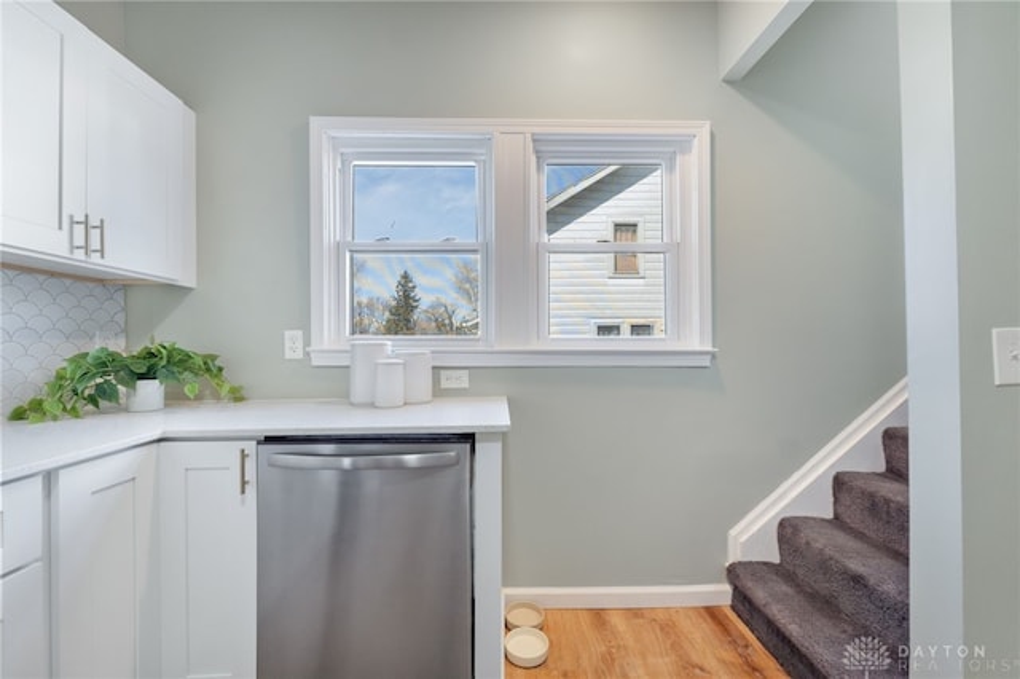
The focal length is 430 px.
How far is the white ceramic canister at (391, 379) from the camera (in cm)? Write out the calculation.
Opposite edges: (389, 357), (389, 407)
Physical size ≈ 18.6 cm
Apparent size = 407 − 357 = 50 px
Depth = focal length × physical size ÷ apparent size = 430 × 18.6 ÷ 50 = 160.0 cm
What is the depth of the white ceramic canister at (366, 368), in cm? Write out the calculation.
Opposite edges: (371, 340), (369, 404)
Physical size ≈ 25.0 cm
Apparent size = √((371 − 369)² + (404 − 340)²) = 64 px
Depth = focal length × physical size ÷ apparent size = 430 × 25.0 ÷ 64 = 168.0 cm
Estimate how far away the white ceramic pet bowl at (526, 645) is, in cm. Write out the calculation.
Opposite edges: (503, 646), (549, 646)
Physical size ≈ 16.8 cm
Apparent size = 549 − 503 = 46 px
Depth = focal length × physical size ÷ apparent size = 430 × 16.8 ÷ 46 = 157.0 cm
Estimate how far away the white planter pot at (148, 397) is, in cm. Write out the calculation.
Opposite edges: (126, 396), (164, 396)
Physical size ≈ 14.2 cm
Apparent size = 164 − 126 = 38 px
Depth = focal length × physical size ÷ apparent size = 430 × 14.2 ÷ 38 = 160.7 cm
